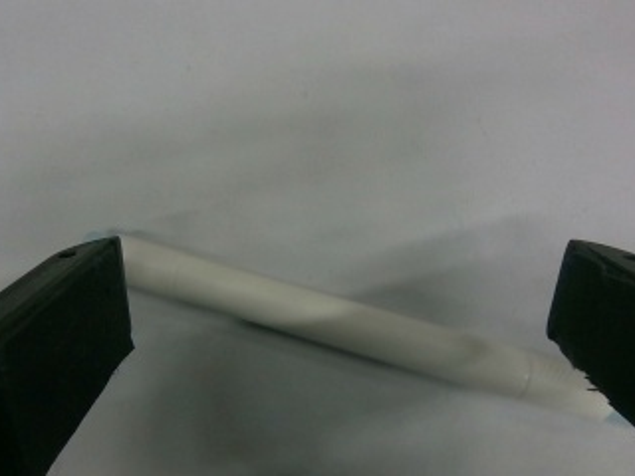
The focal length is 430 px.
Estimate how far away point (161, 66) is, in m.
0.140
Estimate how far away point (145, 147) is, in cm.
13.4
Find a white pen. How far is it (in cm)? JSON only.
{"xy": [324, 322], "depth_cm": 11.1}
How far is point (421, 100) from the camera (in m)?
0.136
